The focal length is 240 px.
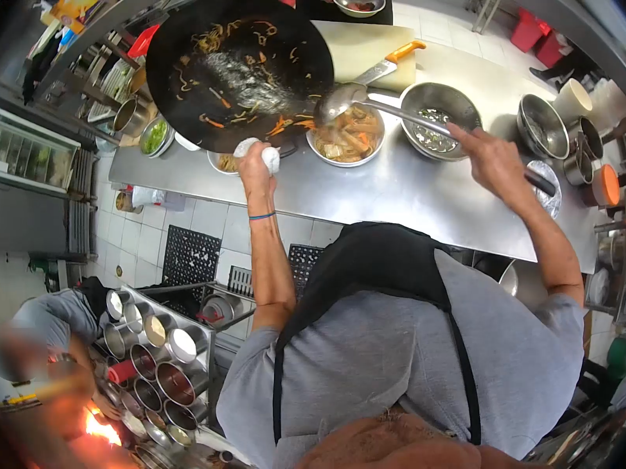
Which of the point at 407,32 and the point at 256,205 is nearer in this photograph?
the point at 256,205

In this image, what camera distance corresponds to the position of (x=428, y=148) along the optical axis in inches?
21.09

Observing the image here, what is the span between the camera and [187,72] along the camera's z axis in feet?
1.335

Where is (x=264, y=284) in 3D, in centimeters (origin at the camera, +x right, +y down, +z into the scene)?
(-9.4, 9.8, 45.3)

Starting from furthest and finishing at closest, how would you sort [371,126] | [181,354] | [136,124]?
[136,124], [181,354], [371,126]

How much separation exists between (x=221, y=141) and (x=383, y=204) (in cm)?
40.7

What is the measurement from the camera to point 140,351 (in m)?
0.667

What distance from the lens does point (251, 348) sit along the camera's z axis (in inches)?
12.38

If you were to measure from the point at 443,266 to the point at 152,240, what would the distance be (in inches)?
75.94

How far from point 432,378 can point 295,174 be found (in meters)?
0.577

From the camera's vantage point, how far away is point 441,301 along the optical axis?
0.231 m

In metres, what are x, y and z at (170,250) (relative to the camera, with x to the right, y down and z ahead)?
(-1.063, 0.126, 1.569)

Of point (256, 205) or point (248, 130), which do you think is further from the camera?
point (248, 130)

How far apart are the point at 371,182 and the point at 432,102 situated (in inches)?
10.73

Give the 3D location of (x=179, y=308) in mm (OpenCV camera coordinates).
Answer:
(-931, 525, 1447)

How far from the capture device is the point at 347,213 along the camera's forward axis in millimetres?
607

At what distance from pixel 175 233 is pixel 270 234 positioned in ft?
4.772

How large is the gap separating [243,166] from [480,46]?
2.354 metres

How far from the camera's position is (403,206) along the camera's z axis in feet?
1.881

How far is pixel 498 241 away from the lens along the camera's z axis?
0.513m

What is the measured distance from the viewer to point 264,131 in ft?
1.604

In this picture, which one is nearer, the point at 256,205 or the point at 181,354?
the point at 256,205

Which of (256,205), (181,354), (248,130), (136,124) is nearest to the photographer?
(256,205)
